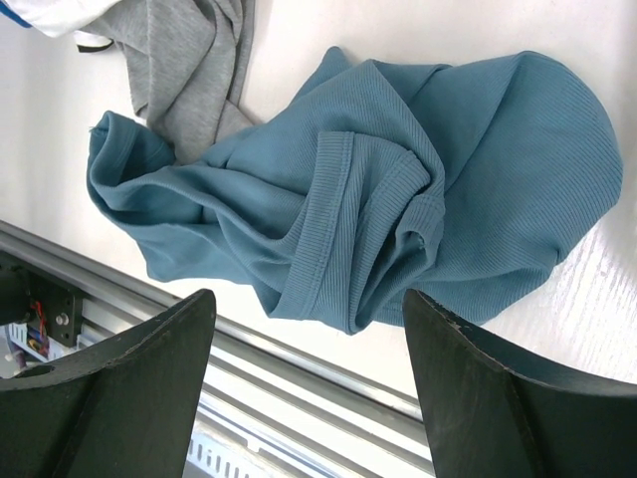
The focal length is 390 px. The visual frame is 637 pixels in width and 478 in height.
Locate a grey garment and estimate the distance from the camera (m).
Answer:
(190, 60), 0.270 m

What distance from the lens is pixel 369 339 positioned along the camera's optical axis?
0.276 meters

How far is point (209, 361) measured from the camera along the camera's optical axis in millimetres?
349

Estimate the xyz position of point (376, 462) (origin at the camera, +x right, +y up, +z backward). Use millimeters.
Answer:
(43, -162, -285)

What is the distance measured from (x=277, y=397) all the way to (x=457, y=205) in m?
0.211

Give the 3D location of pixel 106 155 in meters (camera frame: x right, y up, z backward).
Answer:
(-0.142, 0.058, -0.260)

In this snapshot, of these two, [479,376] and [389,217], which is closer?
[479,376]

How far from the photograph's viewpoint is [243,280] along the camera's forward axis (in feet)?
0.961

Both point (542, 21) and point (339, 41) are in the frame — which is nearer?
point (542, 21)

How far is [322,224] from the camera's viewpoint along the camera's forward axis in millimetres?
205

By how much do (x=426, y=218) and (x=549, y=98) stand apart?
0.282 feet

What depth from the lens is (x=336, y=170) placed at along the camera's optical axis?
8.06 inches

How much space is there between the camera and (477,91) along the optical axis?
0.677 ft

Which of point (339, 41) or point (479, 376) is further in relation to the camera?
point (339, 41)

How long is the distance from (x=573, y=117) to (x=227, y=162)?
20.3 cm

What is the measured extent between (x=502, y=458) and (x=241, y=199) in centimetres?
20.6

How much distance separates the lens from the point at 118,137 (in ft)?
0.868

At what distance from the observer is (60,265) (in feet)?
1.420
